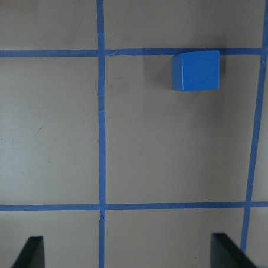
the blue block at <196, 70>_width ... 6.6cm.
measured depth of the blue block at <196, 70> ... 35.4cm.
